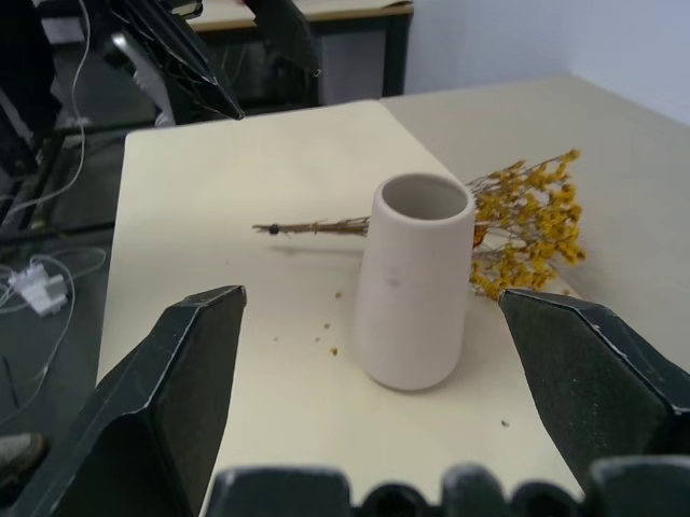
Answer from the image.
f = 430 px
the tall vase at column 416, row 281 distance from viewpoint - 251 mm.
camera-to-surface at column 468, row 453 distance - 276 mm.
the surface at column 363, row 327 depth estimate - 298 mm.
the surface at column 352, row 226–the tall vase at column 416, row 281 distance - 160 mm.
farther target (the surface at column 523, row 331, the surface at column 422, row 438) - The surface at column 422, row 438.
